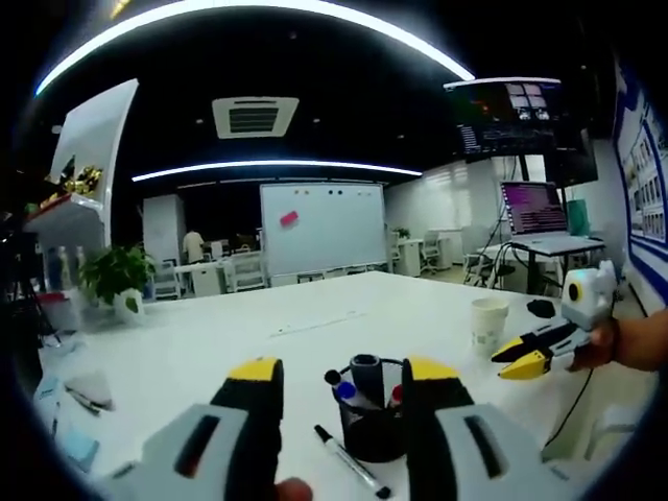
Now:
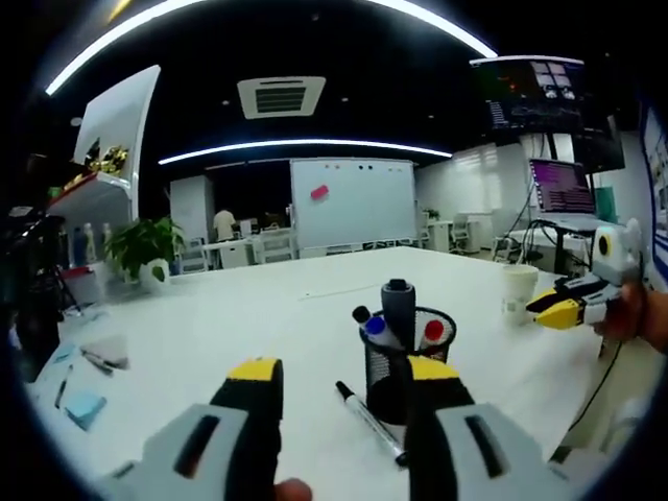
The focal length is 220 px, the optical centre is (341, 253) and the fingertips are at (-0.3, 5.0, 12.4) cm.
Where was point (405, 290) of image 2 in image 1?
[372, 364]
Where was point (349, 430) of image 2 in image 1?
[330, 469]
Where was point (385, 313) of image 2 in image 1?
[355, 381]
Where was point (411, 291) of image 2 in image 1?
[378, 365]
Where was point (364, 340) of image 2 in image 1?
[338, 400]
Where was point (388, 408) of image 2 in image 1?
[365, 450]
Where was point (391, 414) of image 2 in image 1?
[369, 455]
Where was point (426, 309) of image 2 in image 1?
[396, 361]
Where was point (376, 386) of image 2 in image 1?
[353, 427]
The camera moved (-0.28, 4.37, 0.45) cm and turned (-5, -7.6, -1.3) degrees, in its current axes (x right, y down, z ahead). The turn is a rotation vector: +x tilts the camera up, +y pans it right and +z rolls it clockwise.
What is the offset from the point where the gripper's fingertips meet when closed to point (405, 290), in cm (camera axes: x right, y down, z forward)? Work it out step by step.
Same point in image 1: (372, 364)
Lens distortion: too large to triangulate
Depth by eye ≈ 14.6 cm
Right of the camera ≈ 4.4 cm
Down from the camera ≈ 2.6 cm
Offset = (right, down, depth) - fingertips = (4.4, 2.6, 14.6) - (-0.3, 5.0, 12.4) = (4.7, -2.4, 2.2) cm
Between the fingers? no
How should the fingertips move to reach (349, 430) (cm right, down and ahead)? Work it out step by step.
Same point in image 1: (330, 469)
Lens distortion: too large to triangulate
Depth by eye ≈ 16.3 cm
Right of the camera ≈ 0.8 cm
Down from the camera ≈ 17.3 cm
Offset = (right, down, depth) - fingertips = (0.8, 17.3, 16.3) - (-0.3, 5.0, 12.4) = (1.1, 12.3, 3.9) cm
Between the fingers? no
